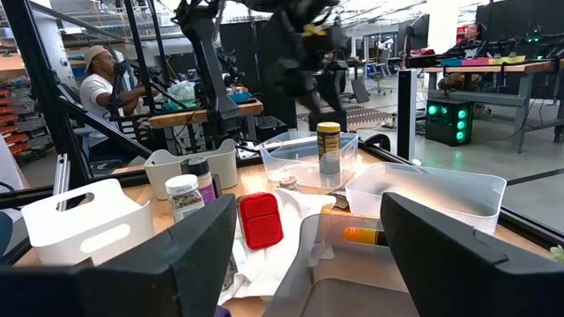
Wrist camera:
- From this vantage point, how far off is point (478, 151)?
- 327.8 cm.
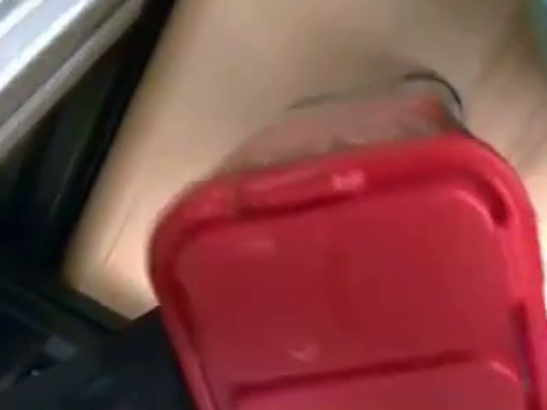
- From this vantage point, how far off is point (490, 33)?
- 13.1 cm.
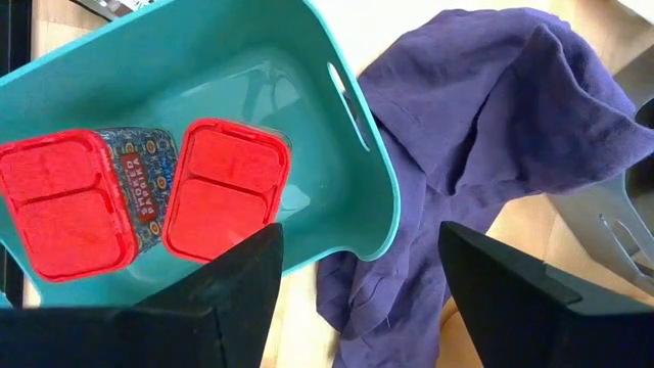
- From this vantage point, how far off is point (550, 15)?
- 16.2 cm.
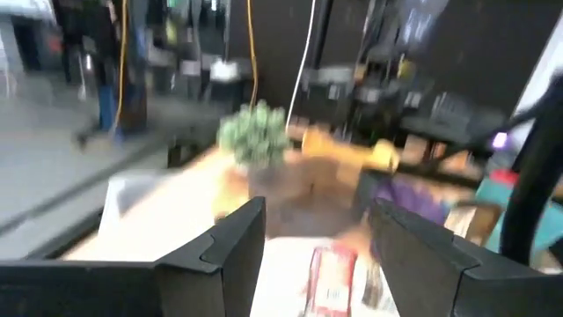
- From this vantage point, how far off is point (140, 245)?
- 39.0 cm.
